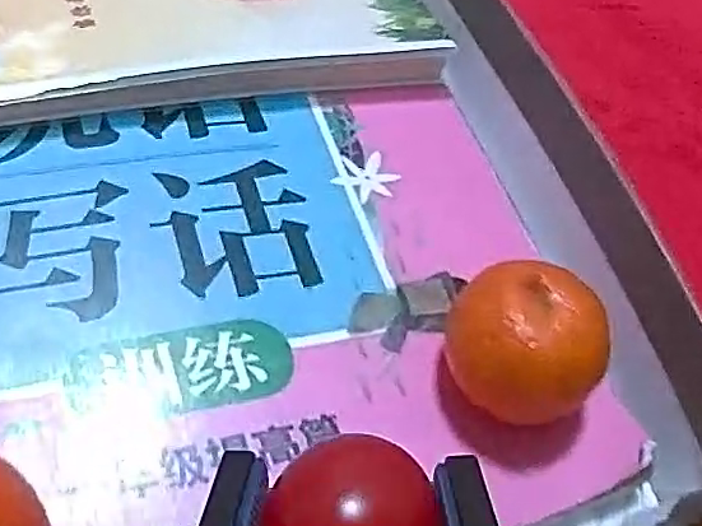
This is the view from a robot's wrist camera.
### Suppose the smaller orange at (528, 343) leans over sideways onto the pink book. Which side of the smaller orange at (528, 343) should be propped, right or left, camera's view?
left

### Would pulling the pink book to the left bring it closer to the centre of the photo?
no

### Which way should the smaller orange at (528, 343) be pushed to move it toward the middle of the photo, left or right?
left

